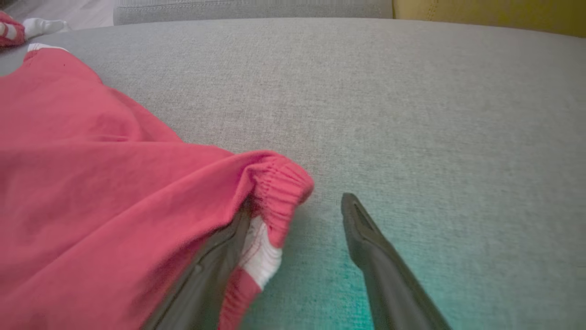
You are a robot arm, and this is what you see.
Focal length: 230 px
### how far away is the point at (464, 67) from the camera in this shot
18.3 cm

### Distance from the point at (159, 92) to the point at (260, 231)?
15.3 cm

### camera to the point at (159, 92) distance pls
17.7 cm

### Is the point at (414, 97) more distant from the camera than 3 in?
yes

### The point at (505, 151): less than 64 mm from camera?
no

